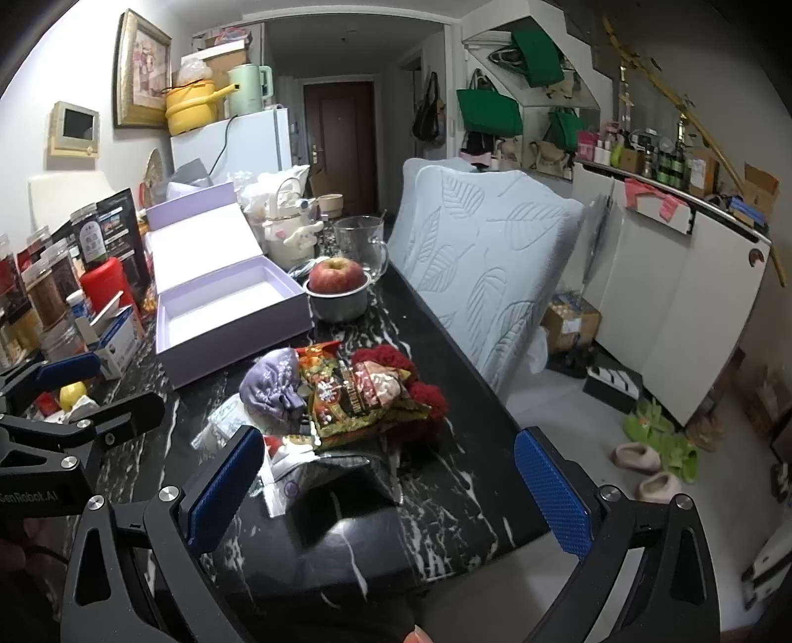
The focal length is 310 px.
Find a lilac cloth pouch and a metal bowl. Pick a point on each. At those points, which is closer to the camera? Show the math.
Lilac cloth pouch: at (268, 391), depth ≈ 22.1 cm
Metal bowl: at (339, 306), depth ≈ 40.5 cm
Depths: 22.1 < 40.5
Answer: lilac cloth pouch
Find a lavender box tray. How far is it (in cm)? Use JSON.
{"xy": [268, 315], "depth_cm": 37.8}
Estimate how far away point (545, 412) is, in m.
1.197
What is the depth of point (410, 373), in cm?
26.1
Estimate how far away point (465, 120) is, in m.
1.548
